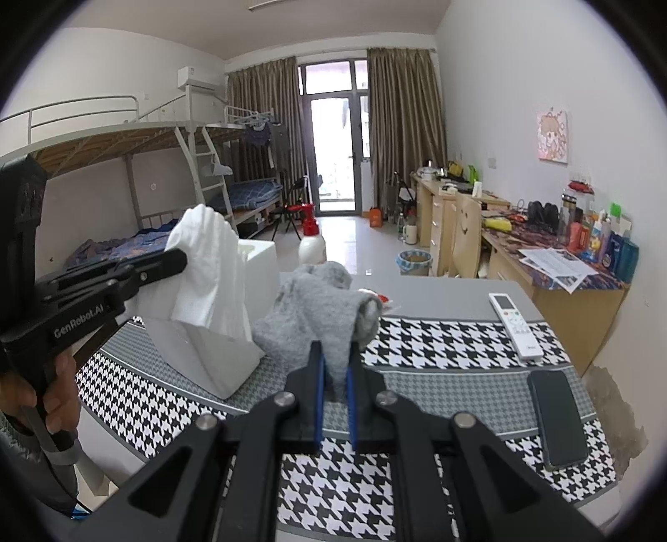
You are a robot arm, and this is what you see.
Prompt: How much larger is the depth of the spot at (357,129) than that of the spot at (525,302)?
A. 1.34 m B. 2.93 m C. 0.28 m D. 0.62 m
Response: B. 2.93 m

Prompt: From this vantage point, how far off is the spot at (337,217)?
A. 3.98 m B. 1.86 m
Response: A. 3.98 m

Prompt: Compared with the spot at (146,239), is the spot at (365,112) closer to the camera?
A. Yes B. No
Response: B. No

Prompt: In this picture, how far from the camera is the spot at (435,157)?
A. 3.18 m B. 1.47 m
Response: A. 3.18 m

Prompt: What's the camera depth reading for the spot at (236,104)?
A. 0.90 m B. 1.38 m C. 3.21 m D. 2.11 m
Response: C. 3.21 m

